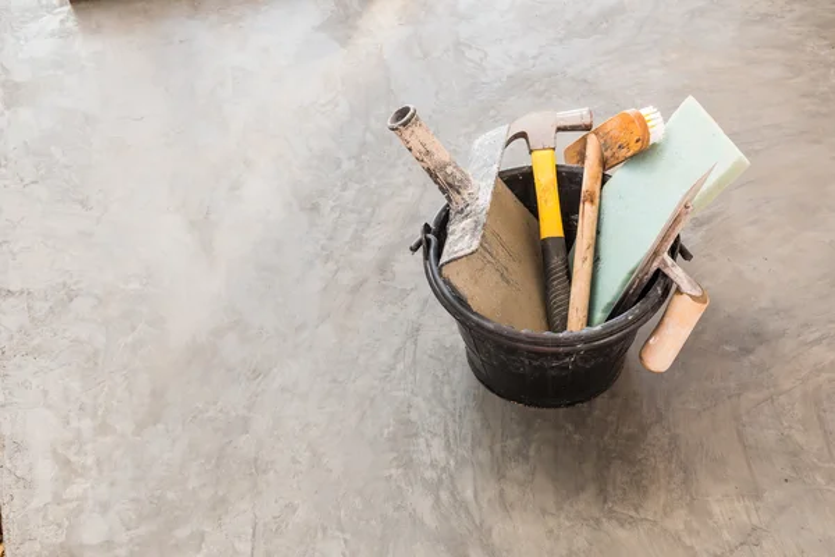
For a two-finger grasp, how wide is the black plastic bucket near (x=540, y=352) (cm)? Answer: 27.3 cm
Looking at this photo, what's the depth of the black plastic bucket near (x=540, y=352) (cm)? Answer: 127.4 cm
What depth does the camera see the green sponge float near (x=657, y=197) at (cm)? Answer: 133.7 cm
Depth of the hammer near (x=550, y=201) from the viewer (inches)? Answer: 54.4 in
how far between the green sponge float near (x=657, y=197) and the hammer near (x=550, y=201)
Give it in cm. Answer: 12.4 cm
